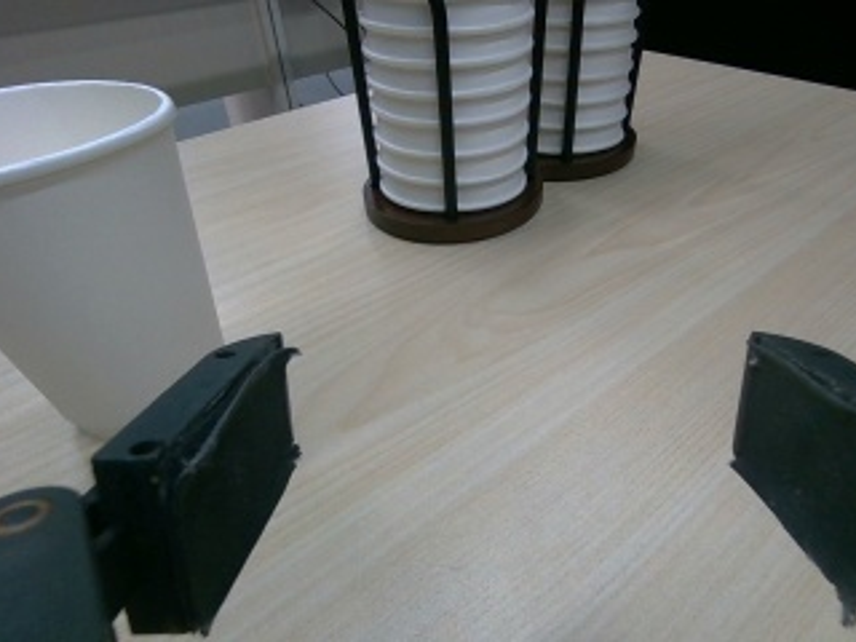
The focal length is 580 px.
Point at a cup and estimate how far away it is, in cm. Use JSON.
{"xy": [49, 228], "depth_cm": 15.1}
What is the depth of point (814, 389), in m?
0.079
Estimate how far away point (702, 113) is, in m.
0.452
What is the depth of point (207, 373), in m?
0.082
